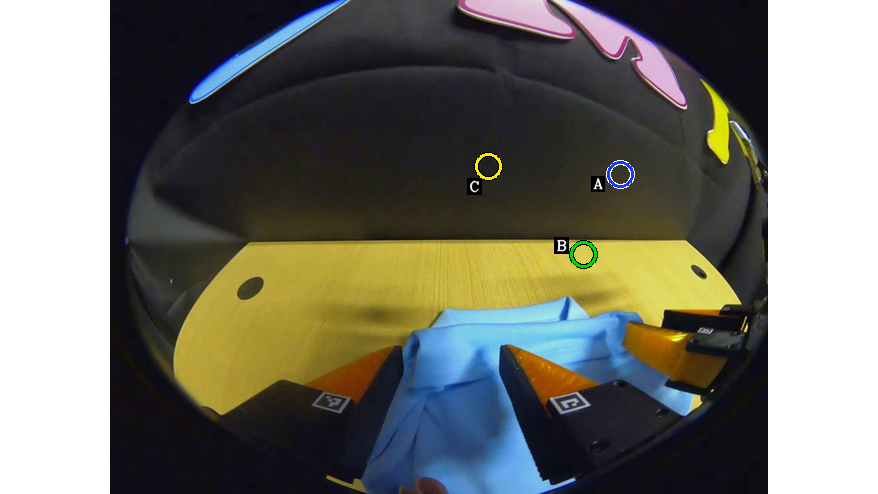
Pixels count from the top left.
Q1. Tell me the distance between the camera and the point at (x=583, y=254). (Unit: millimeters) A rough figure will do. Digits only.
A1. 258

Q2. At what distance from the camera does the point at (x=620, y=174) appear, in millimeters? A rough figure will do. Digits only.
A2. 195

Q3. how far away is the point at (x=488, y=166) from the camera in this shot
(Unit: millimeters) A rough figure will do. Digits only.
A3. 207

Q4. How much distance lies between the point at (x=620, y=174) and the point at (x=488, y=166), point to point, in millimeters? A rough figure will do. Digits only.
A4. 181

